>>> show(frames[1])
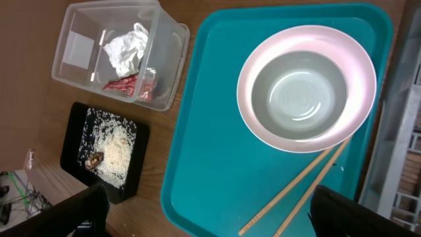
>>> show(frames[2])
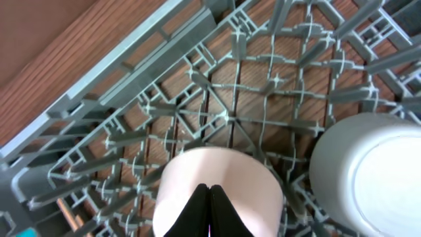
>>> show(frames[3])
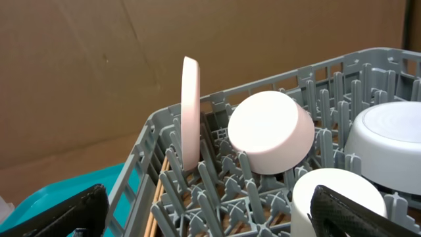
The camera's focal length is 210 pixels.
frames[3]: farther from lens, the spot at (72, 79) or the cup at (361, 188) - The spot at (72, 79)
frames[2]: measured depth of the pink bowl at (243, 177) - 15.9 centimetres
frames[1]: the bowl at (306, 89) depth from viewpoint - 31.1 centimetres
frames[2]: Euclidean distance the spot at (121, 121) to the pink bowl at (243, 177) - 19.5 centimetres
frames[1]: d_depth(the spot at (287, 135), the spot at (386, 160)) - 10.3 centimetres
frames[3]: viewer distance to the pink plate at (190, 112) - 26.7 centimetres
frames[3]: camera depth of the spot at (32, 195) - 46.9 centimetres
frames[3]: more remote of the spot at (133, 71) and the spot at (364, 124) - The spot at (133, 71)
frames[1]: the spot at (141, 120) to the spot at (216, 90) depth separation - 9.4 centimetres
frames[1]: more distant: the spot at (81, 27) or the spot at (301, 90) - The spot at (81, 27)
